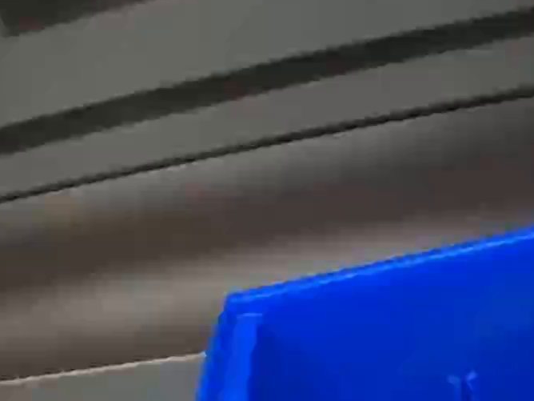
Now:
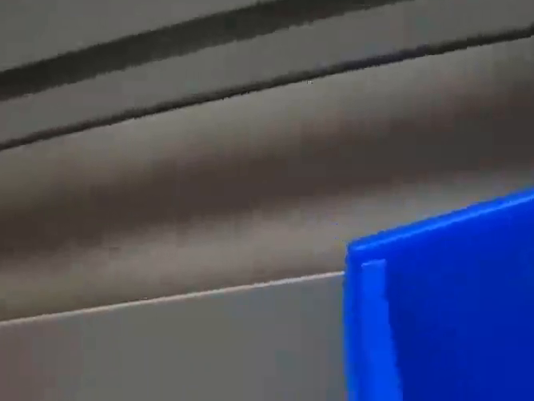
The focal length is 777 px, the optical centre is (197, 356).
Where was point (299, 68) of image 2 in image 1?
[230, 143]
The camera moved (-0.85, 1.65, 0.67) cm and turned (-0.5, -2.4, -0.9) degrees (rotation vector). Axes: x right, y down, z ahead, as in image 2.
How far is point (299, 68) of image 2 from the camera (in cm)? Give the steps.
Same point in image 1: (230, 143)
Lens distortion: small
Corrected for the turn = (230, 143) rotated by (0.5, 2.4, 0.9) degrees = (266, 136)
Shift in y = 136 − 68 = 68 px
Pixels from centre = 136 − 356 = -220 px
Depth = (focal length × move down − pixels from centre × move ahead) ÷ shift = (777 × 1.65 − (-220) × 0.67) ÷ 68 = (1282.05 − (-147.4)) ÷ 68 = 1429.45 ÷ 68 = 21.0 cm
